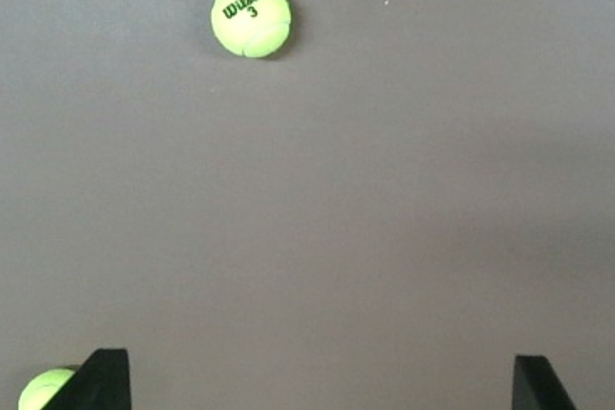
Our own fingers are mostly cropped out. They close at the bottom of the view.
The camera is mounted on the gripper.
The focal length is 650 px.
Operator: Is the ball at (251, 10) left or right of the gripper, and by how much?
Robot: 8.5 centimeters left
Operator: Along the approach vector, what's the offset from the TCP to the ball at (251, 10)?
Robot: Approx. 40.1 centimeters
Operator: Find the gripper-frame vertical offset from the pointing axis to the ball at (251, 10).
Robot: 14.1 centimeters up
